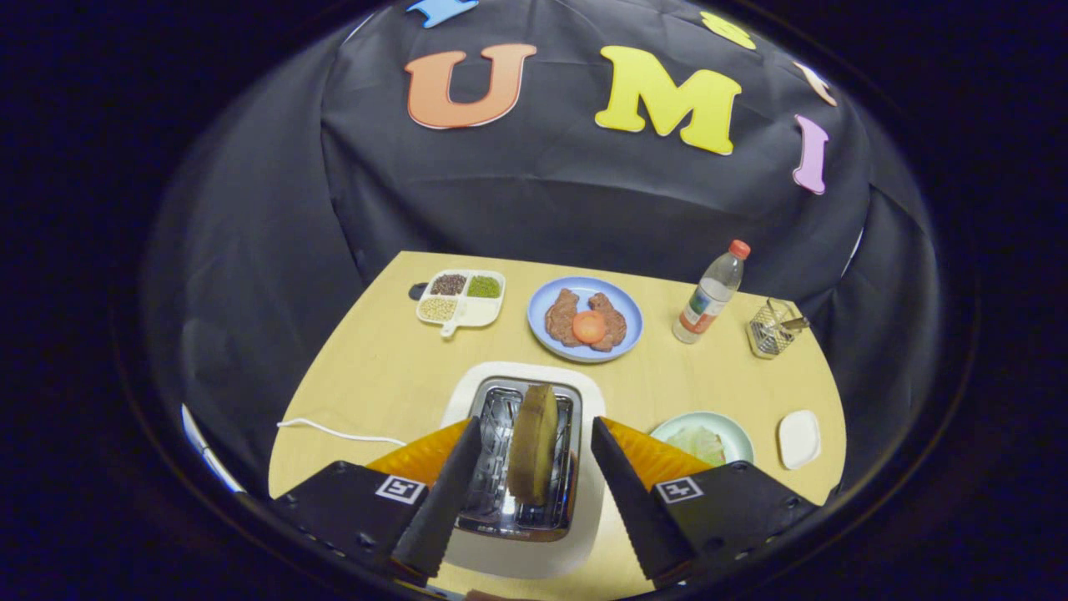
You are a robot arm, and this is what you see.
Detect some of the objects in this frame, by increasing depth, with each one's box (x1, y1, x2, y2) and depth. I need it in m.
- light green plate: [651, 412, 755, 465]; 0.265 m
- lettuce leaf: [665, 426, 726, 467]; 0.272 m
- plastic bottle: [673, 240, 750, 344]; 0.347 m
- tomato slice: [572, 311, 606, 344]; 0.443 m
- white divided tray: [416, 270, 506, 338]; 0.461 m
- brown meat patty: [545, 288, 582, 347]; 0.462 m
- brown meat patty: [588, 293, 627, 352]; 0.463 m
- blue plate: [527, 276, 643, 363]; 0.537 m

